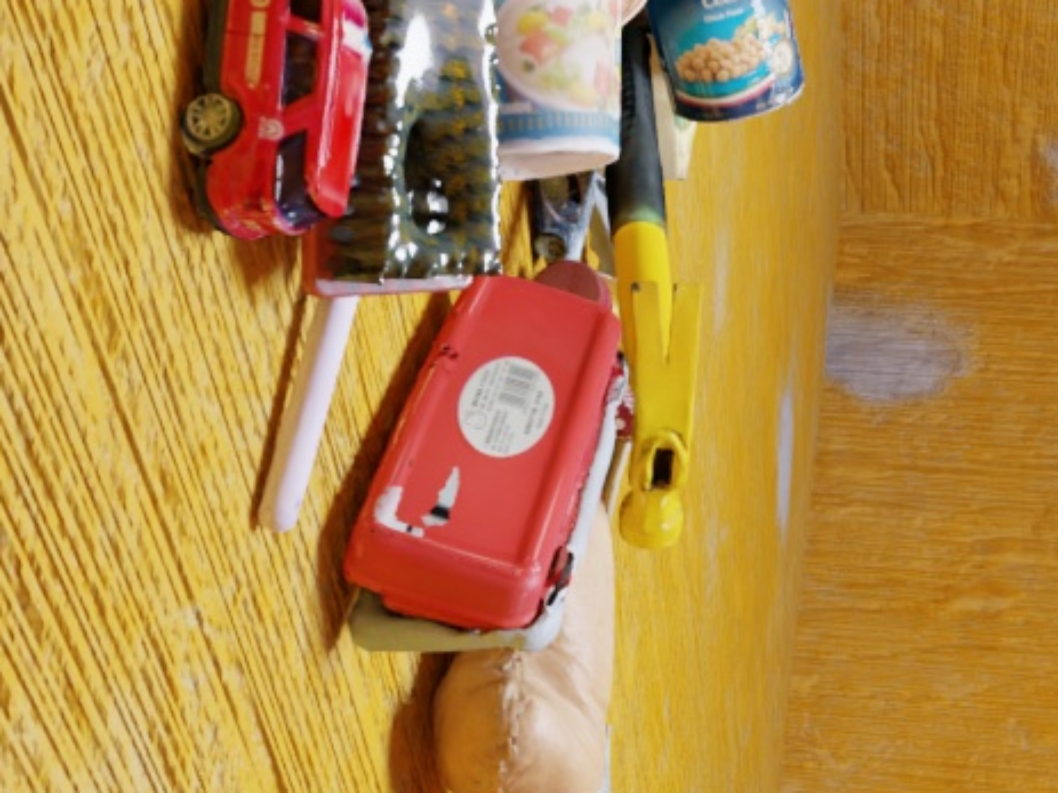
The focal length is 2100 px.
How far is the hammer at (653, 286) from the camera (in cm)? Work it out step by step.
Edges: (643, 25), (660, 547)
Actual size across the view ~ 25.5 cm
Size in pixels = sqrt((660 - 643)**2 + (547 - 25)**2) = 522 px
Distance from the camera = focal length * actual size / size in pixels = 2100 * 25.5 / 522 = 102.6 cm
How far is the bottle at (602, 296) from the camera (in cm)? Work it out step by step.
Edges: (539, 269), (633, 423)
Actual size across the view ~ 9.7 cm
Size in pixels = sqrt((633 - 539)**2 + (423 - 269)**2) = 180 px
Distance from the camera = focal length * actual size / size in pixels = 2100 * 9.7 / 180 = 113.2 cm
